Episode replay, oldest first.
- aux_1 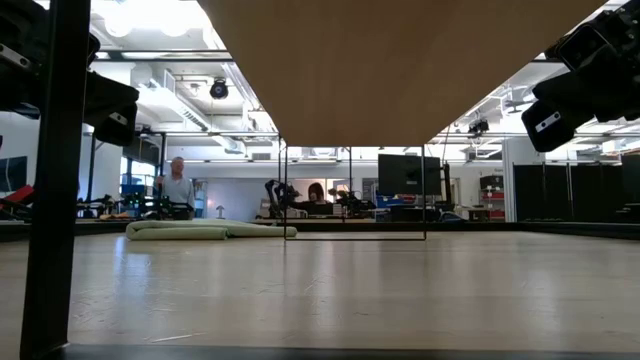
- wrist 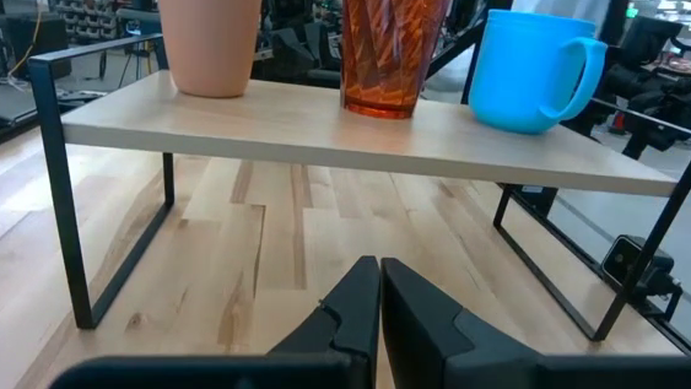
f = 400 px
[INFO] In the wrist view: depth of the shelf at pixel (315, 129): 28 cm
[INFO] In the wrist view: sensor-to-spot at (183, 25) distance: 29 cm
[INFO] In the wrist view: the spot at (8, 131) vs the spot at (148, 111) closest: the spot at (148, 111)
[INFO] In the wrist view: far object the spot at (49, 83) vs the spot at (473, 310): the spot at (473, 310)
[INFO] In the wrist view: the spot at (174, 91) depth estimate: 33 cm
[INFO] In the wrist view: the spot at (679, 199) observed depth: 28 cm
